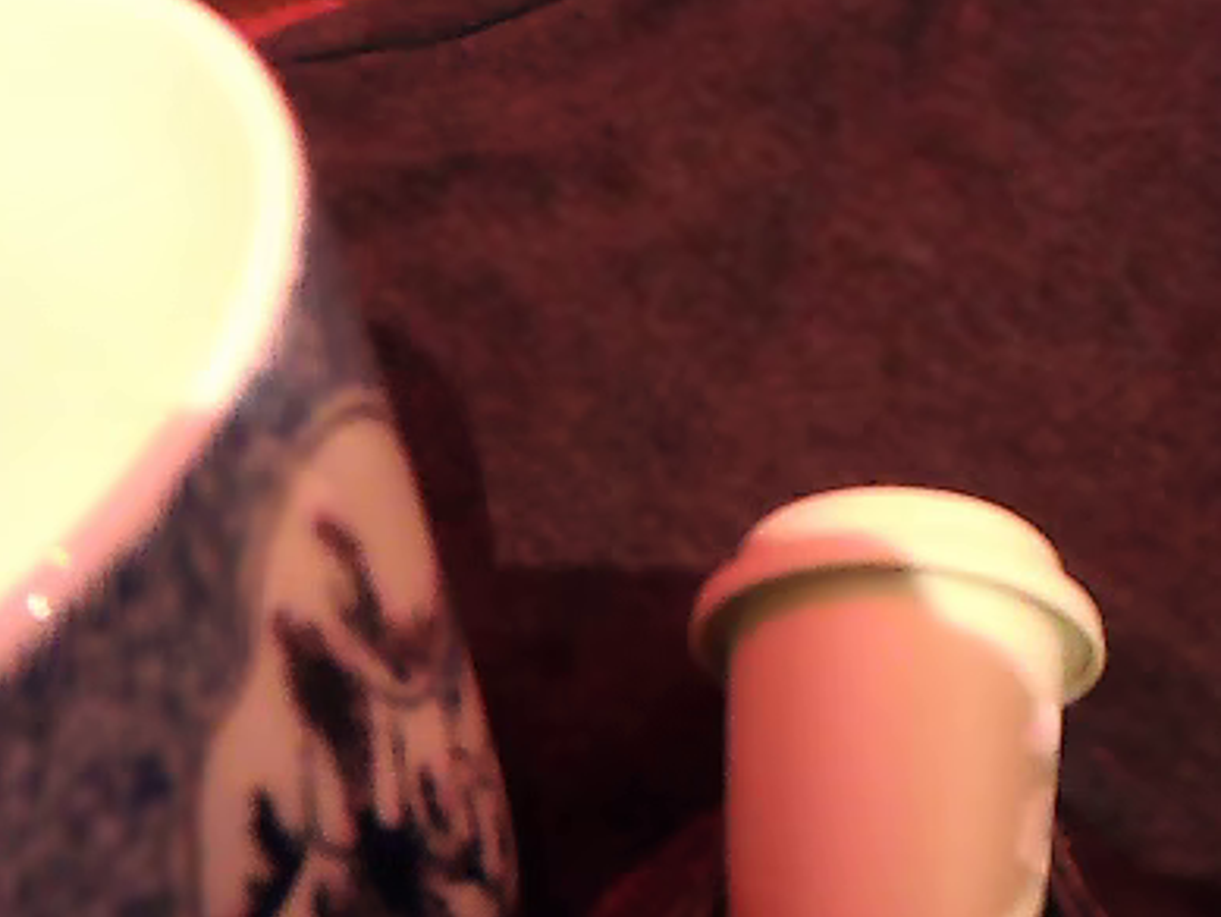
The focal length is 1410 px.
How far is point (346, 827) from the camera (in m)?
0.08
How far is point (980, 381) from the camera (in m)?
0.17
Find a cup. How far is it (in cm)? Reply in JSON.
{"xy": [899, 639], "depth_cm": 10.7}
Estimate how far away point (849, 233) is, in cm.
18.6
